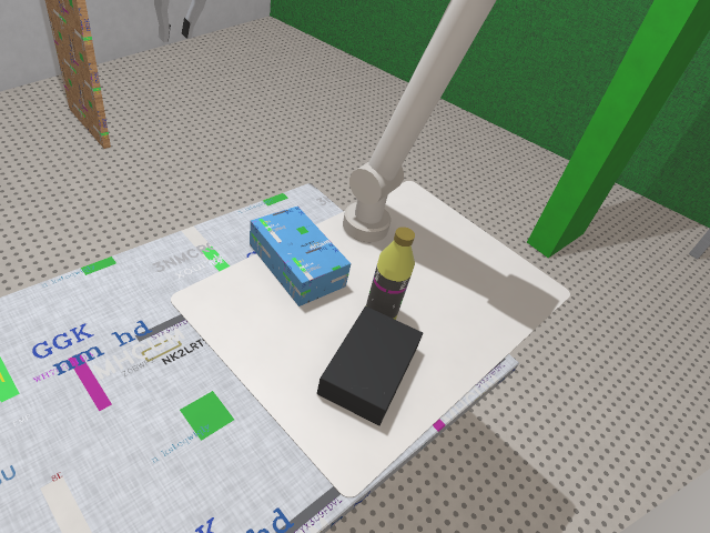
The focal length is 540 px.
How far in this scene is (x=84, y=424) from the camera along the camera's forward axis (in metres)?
0.706

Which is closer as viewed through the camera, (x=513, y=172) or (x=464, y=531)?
(x=464, y=531)

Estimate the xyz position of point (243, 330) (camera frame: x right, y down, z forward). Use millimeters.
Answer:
(-178, 102, 854)

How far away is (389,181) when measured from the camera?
972 millimetres

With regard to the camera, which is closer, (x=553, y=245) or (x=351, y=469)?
(x=351, y=469)

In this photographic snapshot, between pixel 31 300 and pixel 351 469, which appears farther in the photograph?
pixel 31 300

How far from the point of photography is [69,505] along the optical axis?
2.080 feet

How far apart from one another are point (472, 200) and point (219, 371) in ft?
6.277

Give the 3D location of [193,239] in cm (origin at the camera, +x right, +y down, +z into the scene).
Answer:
(-29.6, -5.0, 98.2)

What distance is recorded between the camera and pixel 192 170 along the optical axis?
7.559 ft

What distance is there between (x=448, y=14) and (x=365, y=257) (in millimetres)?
447

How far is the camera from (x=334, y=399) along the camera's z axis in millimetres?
780

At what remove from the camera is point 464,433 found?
161.9cm

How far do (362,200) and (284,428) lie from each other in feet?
1.449

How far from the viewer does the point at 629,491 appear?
5.166 feet

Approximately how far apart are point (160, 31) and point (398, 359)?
32.93 inches

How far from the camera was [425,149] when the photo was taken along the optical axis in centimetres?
274.9
